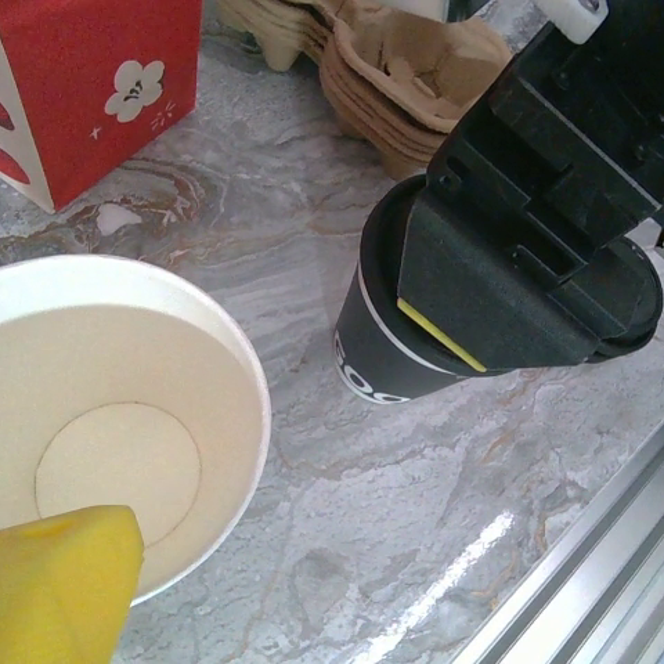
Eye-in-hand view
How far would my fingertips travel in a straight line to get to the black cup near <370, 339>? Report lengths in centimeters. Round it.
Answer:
14 cm from the fingertips.
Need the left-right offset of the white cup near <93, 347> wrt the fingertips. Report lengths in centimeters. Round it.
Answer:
Approximately 10 cm to the left.
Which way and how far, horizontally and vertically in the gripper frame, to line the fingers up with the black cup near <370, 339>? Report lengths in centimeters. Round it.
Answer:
You'd move 2 cm to the left and 3 cm down.
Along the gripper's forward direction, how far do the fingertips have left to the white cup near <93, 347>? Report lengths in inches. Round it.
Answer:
3 in along the approach axis.
